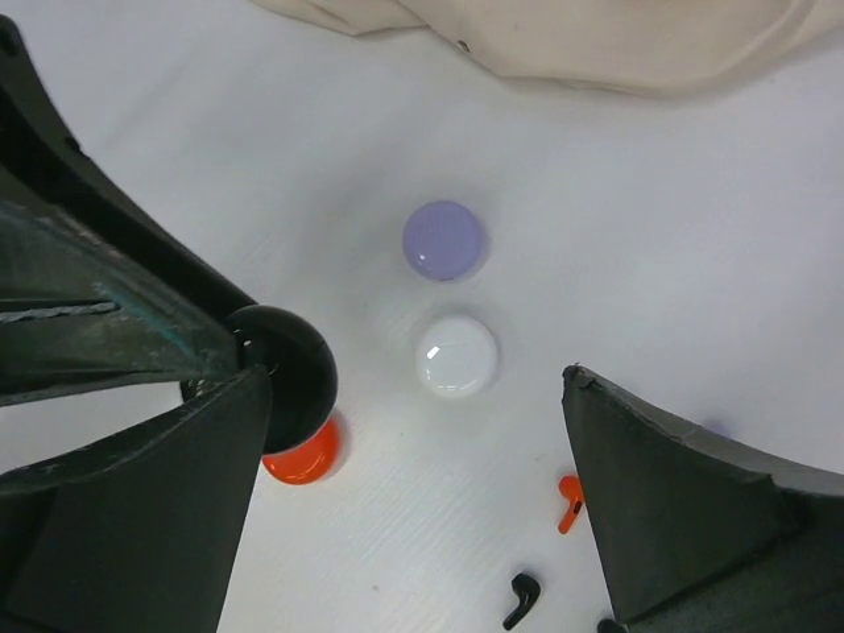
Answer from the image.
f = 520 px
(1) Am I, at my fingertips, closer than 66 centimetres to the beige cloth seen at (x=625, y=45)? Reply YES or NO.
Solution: YES
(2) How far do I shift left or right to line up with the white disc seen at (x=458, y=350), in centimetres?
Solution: right: 2.3 centimetres
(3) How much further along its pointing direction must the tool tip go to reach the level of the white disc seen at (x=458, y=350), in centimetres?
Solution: approximately 9.3 centimetres
